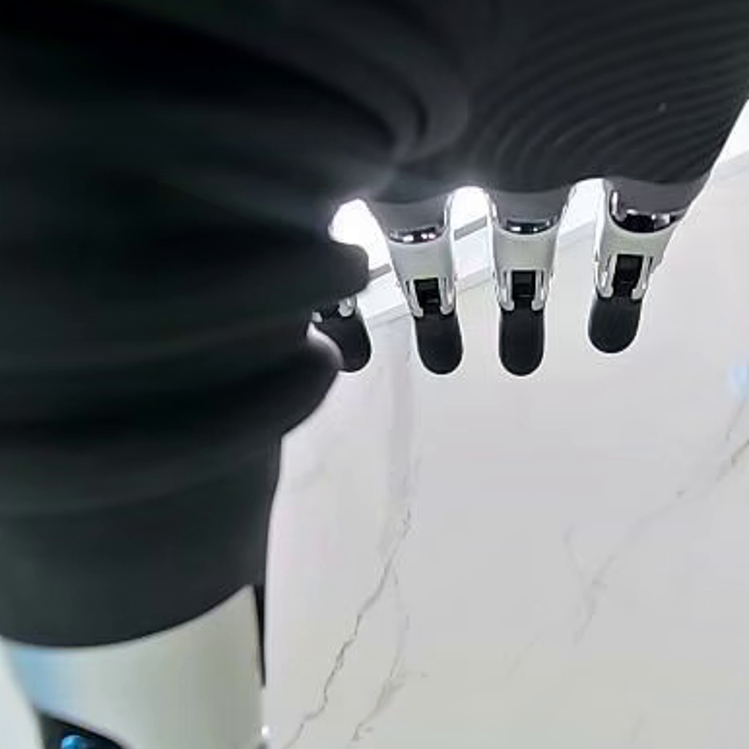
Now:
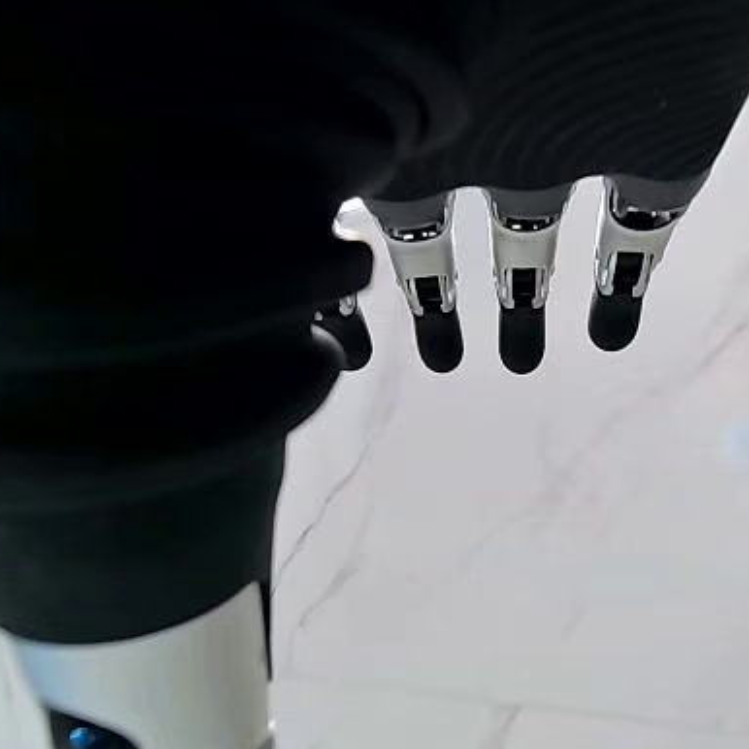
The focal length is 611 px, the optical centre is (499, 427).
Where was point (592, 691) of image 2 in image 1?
out of view
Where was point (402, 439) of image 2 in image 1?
[425, 554]
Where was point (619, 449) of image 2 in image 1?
[654, 556]
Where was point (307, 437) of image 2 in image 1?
[330, 555]
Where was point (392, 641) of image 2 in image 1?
out of view
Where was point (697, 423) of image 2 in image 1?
[734, 526]
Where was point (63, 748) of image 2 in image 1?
on the gripper
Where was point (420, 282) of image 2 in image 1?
on the gripper
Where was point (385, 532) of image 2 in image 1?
[425, 646]
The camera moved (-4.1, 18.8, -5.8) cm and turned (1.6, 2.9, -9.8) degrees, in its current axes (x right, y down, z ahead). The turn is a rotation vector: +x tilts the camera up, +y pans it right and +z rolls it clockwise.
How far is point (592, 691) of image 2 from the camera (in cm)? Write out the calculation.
In image 1: out of view, so can't triangulate
Depth ≈ 94.0 cm
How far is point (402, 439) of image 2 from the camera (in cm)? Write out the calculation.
In image 1: (425, 554)
Lens distortion: small
Without the rotation = (425, 554) rotated by (-1.6, -2.9, 9.8) degrees = (371, 556)
Disparity in y = 556 − 439 = 117 px
Pixels from centre = 556 − 427 = 129 px
Depth = (focal length × move down − pixels from centre × move ahead) ÷ disparity = (611 × 18.8 − 129 × (-5.8)) ÷ 117 = (11486.8 − (-748.2)) ÷ 117 = 12235 ÷ 117 = 104.6 cm
